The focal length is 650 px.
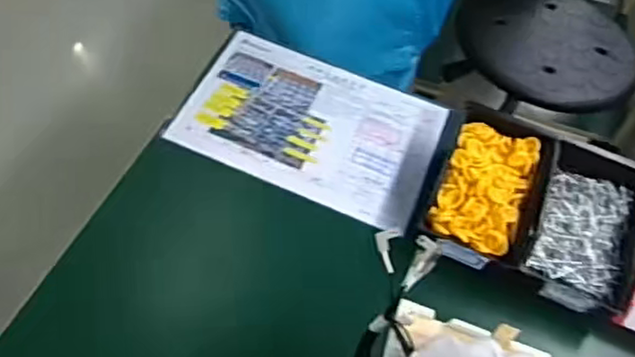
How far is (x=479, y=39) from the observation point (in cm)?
116.5

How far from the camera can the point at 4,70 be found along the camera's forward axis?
2531 mm

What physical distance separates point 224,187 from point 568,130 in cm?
116.2

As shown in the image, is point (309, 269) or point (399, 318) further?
point (309, 269)

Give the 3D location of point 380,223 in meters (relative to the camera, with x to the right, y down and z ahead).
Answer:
(0.068, 0.049, 0.717)

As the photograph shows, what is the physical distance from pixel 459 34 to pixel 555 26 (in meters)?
0.16

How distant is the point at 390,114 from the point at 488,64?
1.345 ft

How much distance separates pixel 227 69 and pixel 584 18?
2.281 feet

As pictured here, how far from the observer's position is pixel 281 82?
820mm

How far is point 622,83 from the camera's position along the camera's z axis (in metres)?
1.08

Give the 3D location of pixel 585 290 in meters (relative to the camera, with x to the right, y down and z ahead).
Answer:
(0.264, 0.111, 0.669)

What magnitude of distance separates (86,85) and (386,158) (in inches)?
83.36

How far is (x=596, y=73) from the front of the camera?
3.552 feet

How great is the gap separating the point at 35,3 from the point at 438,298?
227.1cm

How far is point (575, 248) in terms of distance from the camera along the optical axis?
0.70m

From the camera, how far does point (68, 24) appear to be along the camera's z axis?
2.51 metres

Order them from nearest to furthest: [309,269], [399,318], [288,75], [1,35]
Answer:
1. [399,318]
2. [288,75]
3. [309,269]
4. [1,35]

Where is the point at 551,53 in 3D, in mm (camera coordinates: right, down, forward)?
(392, -211, 1115)

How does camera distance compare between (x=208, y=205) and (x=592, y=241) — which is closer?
(x=592, y=241)

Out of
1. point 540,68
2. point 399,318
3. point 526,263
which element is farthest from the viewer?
point 540,68

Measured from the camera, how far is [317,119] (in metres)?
0.80

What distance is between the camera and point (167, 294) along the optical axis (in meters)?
0.97
